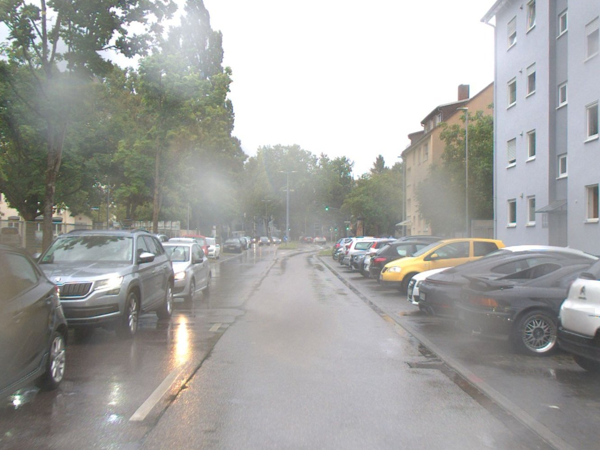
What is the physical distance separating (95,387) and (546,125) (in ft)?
80.4

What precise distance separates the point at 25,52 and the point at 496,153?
26.8 metres

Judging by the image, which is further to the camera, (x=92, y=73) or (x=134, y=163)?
(x=134, y=163)

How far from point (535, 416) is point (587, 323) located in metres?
1.84

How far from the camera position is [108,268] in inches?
438

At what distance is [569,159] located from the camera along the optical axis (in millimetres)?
27666

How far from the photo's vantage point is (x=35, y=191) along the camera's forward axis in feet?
108

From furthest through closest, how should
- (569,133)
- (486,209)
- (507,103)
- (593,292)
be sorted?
1. (486,209)
2. (507,103)
3. (569,133)
4. (593,292)

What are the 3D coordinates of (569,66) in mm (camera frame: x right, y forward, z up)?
(10274, 27808, 5738)

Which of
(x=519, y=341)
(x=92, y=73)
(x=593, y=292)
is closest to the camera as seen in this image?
(x=593, y=292)

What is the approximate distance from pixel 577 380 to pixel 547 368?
1440mm

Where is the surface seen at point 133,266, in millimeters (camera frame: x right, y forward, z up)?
(-2600, 11468, -617)

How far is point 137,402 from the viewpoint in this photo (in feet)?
22.1

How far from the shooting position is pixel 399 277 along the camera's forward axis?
20.1 meters

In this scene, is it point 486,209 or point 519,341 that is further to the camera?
point 486,209

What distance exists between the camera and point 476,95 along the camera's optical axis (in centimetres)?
5509

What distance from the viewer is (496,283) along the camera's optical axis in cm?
989

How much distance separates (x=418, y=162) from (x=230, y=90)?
30.4 m

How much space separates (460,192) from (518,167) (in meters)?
9.35

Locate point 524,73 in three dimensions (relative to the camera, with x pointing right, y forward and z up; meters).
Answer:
(10.21, 33.28, 6.57)

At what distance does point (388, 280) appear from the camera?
68.5ft

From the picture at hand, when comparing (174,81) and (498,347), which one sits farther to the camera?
(174,81)

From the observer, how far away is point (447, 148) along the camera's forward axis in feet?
146
